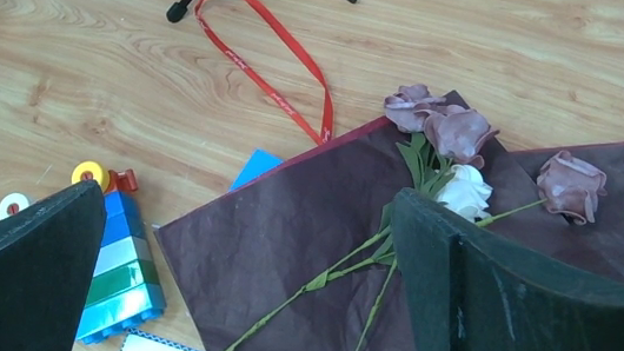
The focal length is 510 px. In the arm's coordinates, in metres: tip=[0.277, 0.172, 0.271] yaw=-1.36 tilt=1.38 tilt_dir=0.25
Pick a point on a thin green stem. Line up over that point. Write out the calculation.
Thin green stem: at (376, 305)
Spot straight below the gripper: (324, 320)
Offset right in the image: about 0.036 m
Offset up in the image: about 0.008 m
Image right, in the arm's axes = (cos(yaw), sin(yaw)) = (cos(-1.36), sin(-1.36)) = (0.209, -0.978)
Image up, in the arm's axes = (-sin(yaw), cos(yaw)) = (0.978, 0.209)
Move = offset right * image right + offset up * image up = 0.036 * (0.209, -0.978) + 0.008 * (0.978, 0.209) = (0.015, -0.034) m
Target = tip + move = (0.277, 0.172) + (0.015, -0.034) = (0.292, 0.138) m
Distance to move = sqrt(0.015^2 + (-0.034)^2) = 0.037 m
Lined up before moving (within 0.02 m)? 0.037 >= 0.02, so no
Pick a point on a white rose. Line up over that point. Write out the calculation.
White rose: at (466, 191)
Spot straight below the gripper: (324, 320)
Offset right in the image: about 0.106 m
Offset up in the image: about 0.079 m
Image right, in the arm's axes = (cos(yaw), sin(yaw)) = (cos(-1.36), sin(-1.36)) = (0.209, -0.978)
Image up, in the arm's axes = (-sin(yaw), cos(yaw)) = (0.978, 0.209)
Move = offset right * image right + offset up * image up = 0.106 * (0.209, -0.978) + 0.079 * (0.978, 0.209) = (0.099, -0.087) m
Target = tip + move = (0.277, 0.172) + (0.099, -0.087) = (0.376, 0.085) m
Distance to move = sqrt(0.099^2 + (-0.087)^2) = 0.132 m
Lined up before moving (within 0.02 m)? 0.132 >= 0.02, so no
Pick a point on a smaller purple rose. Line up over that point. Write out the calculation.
Smaller purple rose: at (570, 179)
Spot straight below the gripper: (324, 320)
Offset right in the image: about 0.172 m
Offset up in the image: about 0.080 m
Image right, in the arm's axes = (cos(yaw), sin(yaw)) = (cos(-1.36), sin(-1.36)) = (0.209, -0.978)
Image up, in the arm's axes = (-sin(yaw), cos(yaw)) = (0.978, 0.209)
Move = offset right * image right + offset up * image up = 0.172 * (0.209, -0.978) + 0.080 * (0.978, 0.209) = (0.114, -0.151) m
Target = tip + move = (0.277, 0.172) + (0.114, -0.151) = (0.391, 0.021) m
Distance to move = sqrt(0.114^2 + (-0.151)^2) = 0.189 m
Lined up before moving (within 0.02 m)? 0.189 >= 0.02, so no
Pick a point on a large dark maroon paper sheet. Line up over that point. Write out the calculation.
Large dark maroon paper sheet: at (265, 236)
Spot straight below the gripper: (324, 320)
Offset right in the image: about -0.040 m
Offset up in the image: about 0.060 m
Image right, in the arm's axes = (cos(yaw), sin(yaw)) = (cos(-1.36), sin(-1.36)) = (0.209, -0.978)
Image up, in the arm's axes = (-sin(yaw), cos(yaw)) = (0.978, 0.209)
Move = offset right * image right + offset up * image up = -0.040 * (0.209, -0.978) + 0.060 * (0.978, 0.209) = (0.050, 0.052) m
Target = tip + move = (0.277, 0.172) + (0.050, 0.052) = (0.327, 0.224) m
Distance to move = sqrt(0.050^2 + 0.052^2) = 0.072 m
Lined up before moving (within 0.02 m)? 0.072 >= 0.02, so no
